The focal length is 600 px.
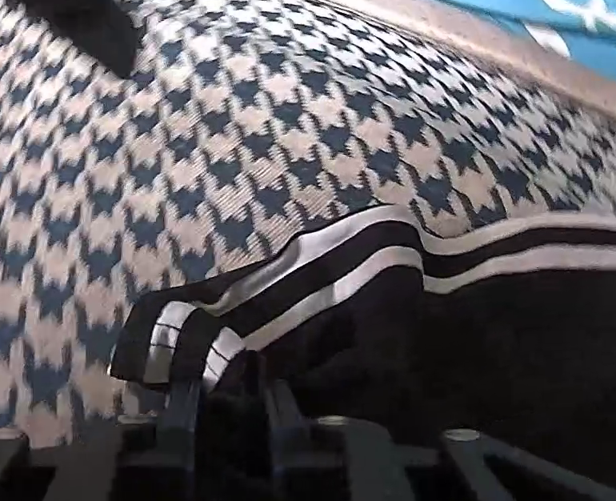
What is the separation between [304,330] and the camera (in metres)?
0.162

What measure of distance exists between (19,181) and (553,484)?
20.4 centimetres

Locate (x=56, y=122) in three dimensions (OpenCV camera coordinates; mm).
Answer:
(-106, -55, 235)

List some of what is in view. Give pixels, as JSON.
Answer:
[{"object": "black garment", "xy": [581, 362]}]

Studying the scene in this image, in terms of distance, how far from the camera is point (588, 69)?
32.1cm

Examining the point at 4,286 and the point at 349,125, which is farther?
the point at 349,125

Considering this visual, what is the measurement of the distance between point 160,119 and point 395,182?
101 mm

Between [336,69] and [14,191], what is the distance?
0.164m

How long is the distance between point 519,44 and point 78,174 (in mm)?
266

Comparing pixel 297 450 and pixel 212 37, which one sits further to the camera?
pixel 212 37

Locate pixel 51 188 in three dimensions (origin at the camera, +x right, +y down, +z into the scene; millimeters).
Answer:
(-95, -23, 207)

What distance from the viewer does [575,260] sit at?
0.665 feet

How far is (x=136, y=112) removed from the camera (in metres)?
0.246

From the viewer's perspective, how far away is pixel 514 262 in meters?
0.200

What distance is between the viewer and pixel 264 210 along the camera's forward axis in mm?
214

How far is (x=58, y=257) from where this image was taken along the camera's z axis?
0.184 metres

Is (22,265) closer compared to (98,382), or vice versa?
(98,382)

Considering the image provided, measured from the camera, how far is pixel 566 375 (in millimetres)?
174
